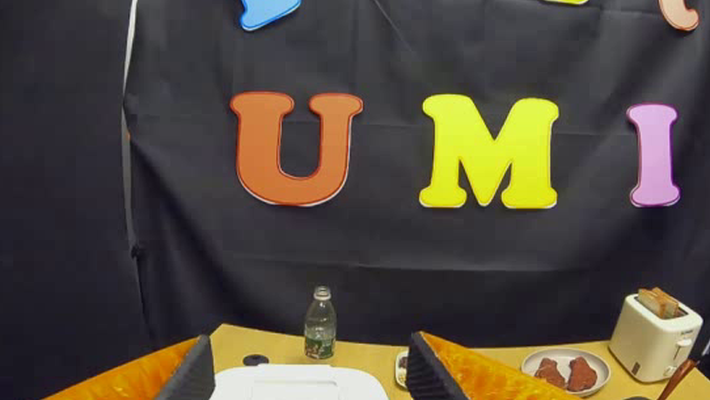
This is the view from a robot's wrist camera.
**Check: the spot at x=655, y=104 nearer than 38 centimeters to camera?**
no

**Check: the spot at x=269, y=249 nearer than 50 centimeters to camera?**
no

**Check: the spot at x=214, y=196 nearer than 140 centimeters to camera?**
yes

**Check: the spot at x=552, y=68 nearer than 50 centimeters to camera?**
no

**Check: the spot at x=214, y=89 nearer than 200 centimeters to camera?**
yes

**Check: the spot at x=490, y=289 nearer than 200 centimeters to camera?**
yes

